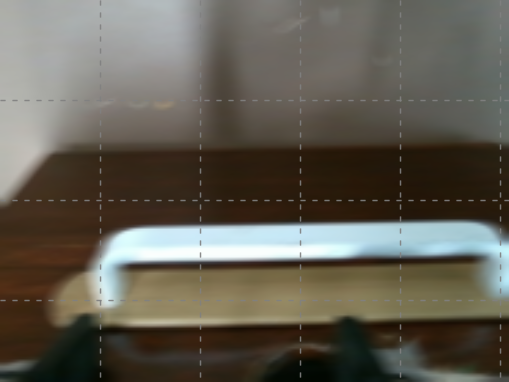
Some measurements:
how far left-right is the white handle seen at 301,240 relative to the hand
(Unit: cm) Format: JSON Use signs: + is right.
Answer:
{"right_cm": 3.3}
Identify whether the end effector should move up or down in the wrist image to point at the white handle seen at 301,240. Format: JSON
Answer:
{"value": "up"}
